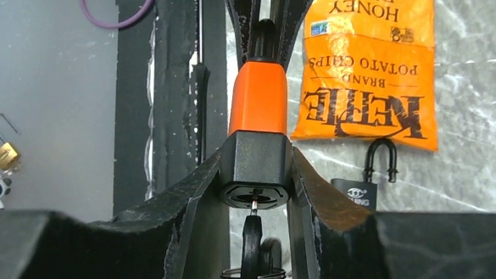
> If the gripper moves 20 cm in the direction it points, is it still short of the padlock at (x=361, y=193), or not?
nope
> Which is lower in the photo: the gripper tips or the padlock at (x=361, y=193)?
the padlock at (x=361, y=193)
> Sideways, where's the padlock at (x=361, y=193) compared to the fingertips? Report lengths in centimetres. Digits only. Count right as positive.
10.9
